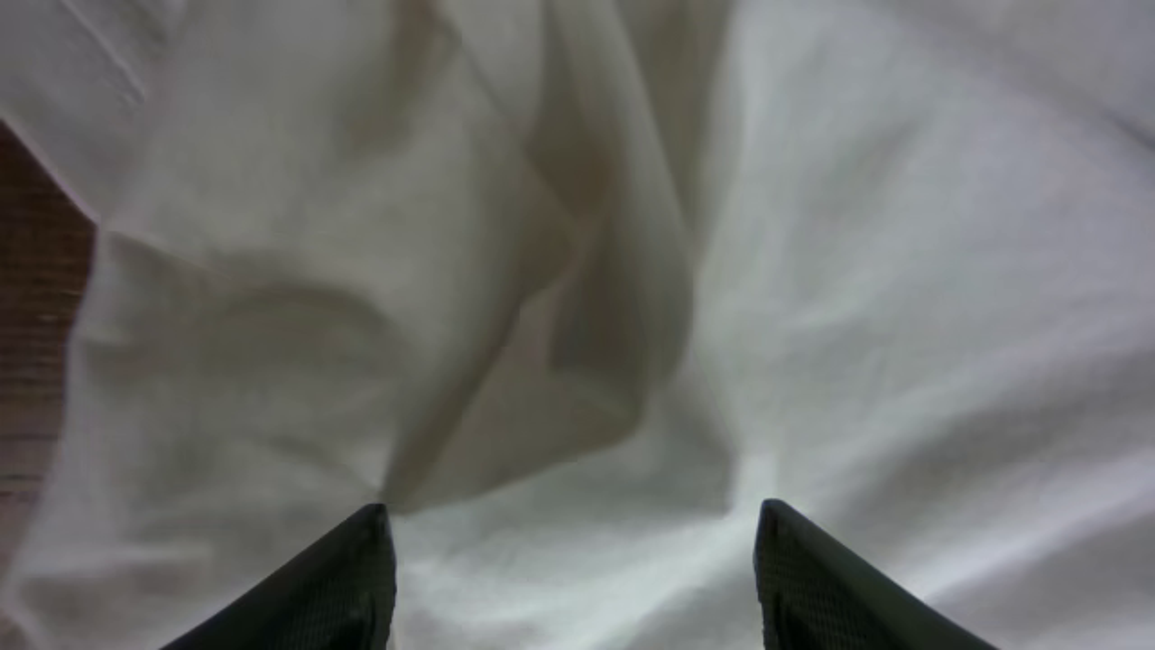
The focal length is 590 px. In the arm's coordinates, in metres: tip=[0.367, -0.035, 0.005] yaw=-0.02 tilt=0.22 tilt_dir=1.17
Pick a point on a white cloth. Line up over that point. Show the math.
White cloth: at (574, 271)
Spot straight below the gripper: (569, 494)
Offset right in the image ~ 0.001 m
Offset up in the image ~ 0.041 m
Image right, in the arm's axes = (cos(yaw), sin(yaw)) = (cos(-0.02), sin(-0.02)) = (1.000, -0.020)
Image up, in the arm's axes = (-sin(yaw), cos(yaw)) = (0.020, 1.000)
Move = offset right * image right + offset up * image up = 0.001 * (1.000, -0.020) + 0.041 * (0.020, 1.000) = (0.002, 0.041) m
Target = tip + move = (0.367, -0.035) + (0.002, 0.041) = (0.369, 0.006) m
Length of the move = sqrt(0.002**2 + 0.041**2) = 0.041 m
Already lined up (within 0.02 m)? 0.041 >= 0.02, so no
